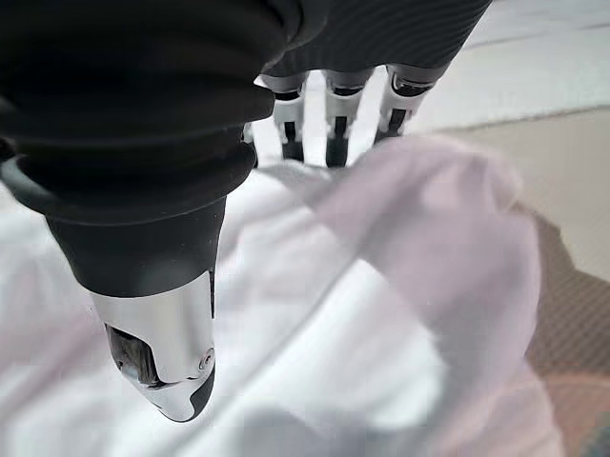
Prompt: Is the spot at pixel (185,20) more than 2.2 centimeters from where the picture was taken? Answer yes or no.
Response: Yes.

